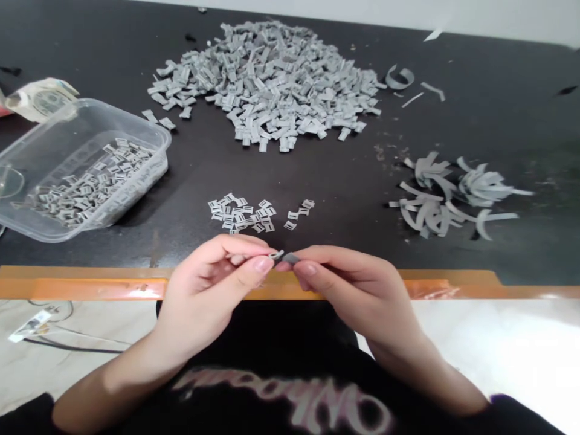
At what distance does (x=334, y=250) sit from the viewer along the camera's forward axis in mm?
145

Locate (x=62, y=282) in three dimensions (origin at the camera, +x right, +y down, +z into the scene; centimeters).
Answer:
(-103.5, 39.7, 68.5)

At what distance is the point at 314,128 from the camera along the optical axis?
0.278 metres

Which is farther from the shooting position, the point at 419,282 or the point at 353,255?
the point at 419,282

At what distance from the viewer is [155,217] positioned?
0.660ft

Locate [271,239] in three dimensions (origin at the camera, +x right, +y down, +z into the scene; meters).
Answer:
(-0.023, 0.036, 0.232)

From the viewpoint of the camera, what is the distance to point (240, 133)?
9.84 inches

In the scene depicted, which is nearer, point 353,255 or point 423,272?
point 353,255

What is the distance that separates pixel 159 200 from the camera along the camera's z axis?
0.685ft

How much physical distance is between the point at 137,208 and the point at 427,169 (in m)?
0.399

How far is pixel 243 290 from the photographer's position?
119 millimetres

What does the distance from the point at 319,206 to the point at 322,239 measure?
56mm

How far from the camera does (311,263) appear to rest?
13.4 cm

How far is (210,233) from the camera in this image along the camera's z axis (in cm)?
21.3

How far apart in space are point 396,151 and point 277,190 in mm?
197

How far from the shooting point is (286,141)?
265 millimetres

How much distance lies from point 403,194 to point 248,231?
8.80 inches

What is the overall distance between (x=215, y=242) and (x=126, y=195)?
0.144 m

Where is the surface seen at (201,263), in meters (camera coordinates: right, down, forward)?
(-0.061, 0.042, 0.122)

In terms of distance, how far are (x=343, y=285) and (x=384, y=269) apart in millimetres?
33
